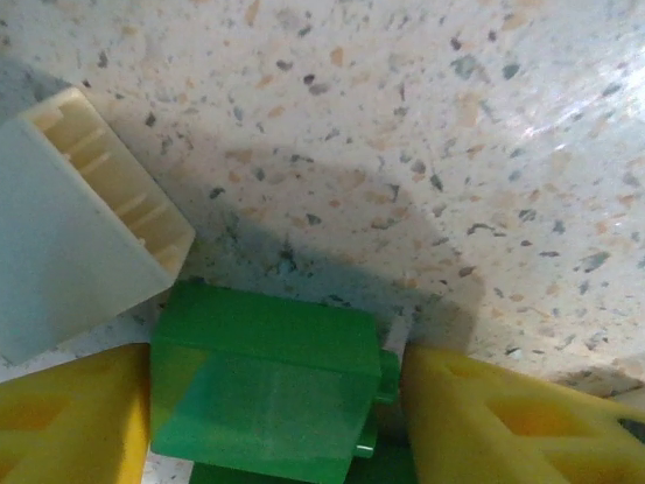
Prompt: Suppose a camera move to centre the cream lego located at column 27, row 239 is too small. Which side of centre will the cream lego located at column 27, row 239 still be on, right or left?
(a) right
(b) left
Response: (b) left

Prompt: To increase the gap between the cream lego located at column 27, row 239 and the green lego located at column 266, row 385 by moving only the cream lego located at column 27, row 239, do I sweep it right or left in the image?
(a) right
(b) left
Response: (b) left

